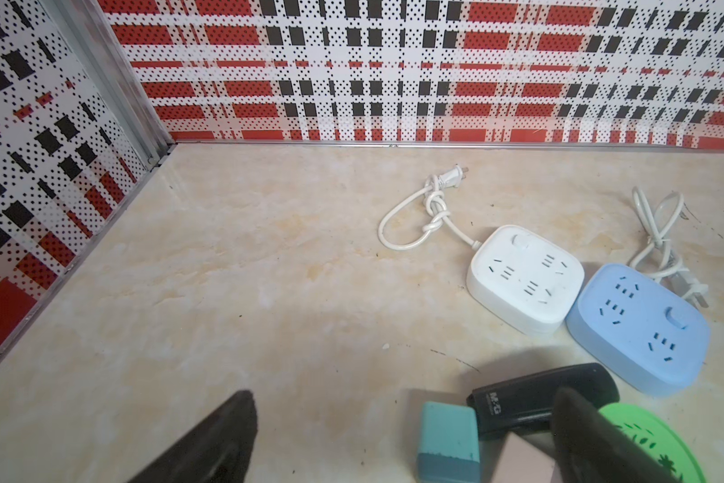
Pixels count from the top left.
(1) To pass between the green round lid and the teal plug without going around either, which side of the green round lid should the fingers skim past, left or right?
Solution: Left.
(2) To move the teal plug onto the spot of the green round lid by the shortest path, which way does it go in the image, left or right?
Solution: Right.
